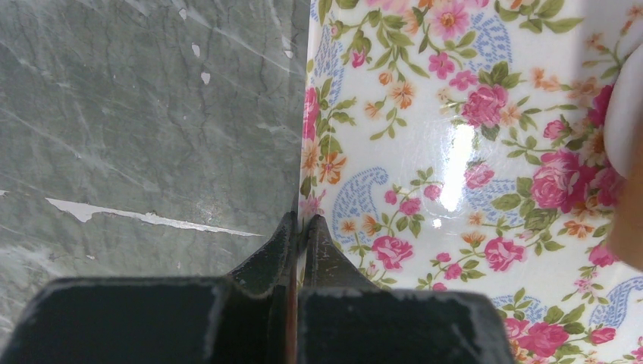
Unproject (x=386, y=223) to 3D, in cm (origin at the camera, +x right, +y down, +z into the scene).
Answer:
(3.0, 1.8, 15.1)

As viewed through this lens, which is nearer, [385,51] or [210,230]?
[385,51]

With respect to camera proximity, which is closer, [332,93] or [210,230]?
[332,93]

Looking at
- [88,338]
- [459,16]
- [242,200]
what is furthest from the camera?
[242,200]

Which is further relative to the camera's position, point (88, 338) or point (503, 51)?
point (503, 51)

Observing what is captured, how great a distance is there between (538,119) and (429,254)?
0.074m

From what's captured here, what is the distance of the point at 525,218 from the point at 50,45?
214mm

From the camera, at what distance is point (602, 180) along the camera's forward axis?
14.2 cm

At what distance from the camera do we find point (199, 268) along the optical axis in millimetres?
166

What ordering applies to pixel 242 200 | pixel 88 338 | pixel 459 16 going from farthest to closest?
1. pixel 242 200
2. pixel 459 16
3. pixel 88 338

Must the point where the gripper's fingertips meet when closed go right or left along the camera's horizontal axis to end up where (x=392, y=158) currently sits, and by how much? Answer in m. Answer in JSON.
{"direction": "right", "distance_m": 0.037}

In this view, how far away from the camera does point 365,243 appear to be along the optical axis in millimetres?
155

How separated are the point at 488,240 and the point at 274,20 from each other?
0.134 meters

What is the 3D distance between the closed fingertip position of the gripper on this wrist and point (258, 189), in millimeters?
27

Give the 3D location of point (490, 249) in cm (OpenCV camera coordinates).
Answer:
(8.1, 3.1, 15.5)

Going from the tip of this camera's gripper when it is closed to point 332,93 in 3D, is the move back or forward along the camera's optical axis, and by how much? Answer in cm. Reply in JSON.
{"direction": "back", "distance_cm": 1.9}

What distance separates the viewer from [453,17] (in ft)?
0.395

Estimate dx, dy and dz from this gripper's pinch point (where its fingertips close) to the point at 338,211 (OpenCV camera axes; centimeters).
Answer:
(1.4, -0.5, 0.0)

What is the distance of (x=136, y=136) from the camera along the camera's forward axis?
5.57 inches

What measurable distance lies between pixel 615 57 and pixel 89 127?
0.214 meters

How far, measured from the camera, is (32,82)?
0.439 ft

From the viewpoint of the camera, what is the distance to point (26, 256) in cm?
16.5

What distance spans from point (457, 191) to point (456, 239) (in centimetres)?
2.4

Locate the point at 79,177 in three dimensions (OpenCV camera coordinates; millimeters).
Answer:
(-110, -3, 149)

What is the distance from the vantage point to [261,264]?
89 mm

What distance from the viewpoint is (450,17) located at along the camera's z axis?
120 millimetres
